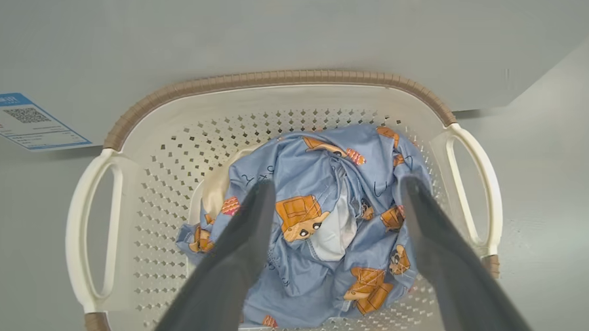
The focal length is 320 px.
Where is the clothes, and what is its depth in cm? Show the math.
Location: (313, 176)
Opposite edges: (285, 134), (329, 318)
Span in pixels = sqrt((329 - 285)^2 + (318 - 134)^2) = 189 px
True span: about 16.8 cm
Distance = focal length * true span / span in pixels = 320 * 16.8 / 189 = 28.4 cm
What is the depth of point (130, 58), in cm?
21.8
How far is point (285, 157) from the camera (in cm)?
28.5
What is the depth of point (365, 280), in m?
0.272
